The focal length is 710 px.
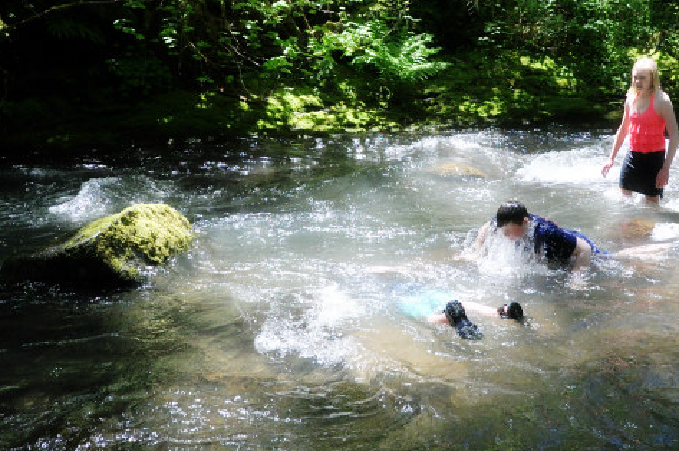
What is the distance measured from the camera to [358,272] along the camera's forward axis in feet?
22.0

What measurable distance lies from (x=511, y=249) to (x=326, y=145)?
191 inches

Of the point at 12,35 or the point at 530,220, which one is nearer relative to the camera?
the point at 530,220

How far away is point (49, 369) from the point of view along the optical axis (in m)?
4.88

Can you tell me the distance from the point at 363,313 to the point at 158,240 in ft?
7.17

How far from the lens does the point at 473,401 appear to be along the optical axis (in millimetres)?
4410

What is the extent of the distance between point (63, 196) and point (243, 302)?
382cm

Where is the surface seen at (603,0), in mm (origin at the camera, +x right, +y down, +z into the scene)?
(5158, -4381, 13619)

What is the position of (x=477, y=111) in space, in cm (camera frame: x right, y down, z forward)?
(238, -196, 1214)

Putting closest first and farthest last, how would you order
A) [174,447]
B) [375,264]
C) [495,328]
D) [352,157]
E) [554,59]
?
[174,447], [495,328], [375,264], [352,157], [554,59]

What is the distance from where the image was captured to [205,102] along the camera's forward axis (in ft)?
37.6

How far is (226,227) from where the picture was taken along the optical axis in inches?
309

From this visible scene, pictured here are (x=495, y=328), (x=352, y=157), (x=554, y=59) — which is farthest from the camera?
(x=554, y=59)

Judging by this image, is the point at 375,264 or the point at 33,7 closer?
the point at 375,264

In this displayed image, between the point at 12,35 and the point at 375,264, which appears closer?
the point at 375,264

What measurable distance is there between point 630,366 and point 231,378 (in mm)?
2720

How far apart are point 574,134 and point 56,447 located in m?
9.52

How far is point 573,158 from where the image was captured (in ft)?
33.3

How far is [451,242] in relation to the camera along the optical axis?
753 centimetres

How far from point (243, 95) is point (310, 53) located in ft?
4.50

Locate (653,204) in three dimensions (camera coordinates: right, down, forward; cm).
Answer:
(372, -25, 813)

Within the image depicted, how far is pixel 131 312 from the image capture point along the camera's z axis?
19.2ft

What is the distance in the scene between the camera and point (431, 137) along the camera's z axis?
11.2m
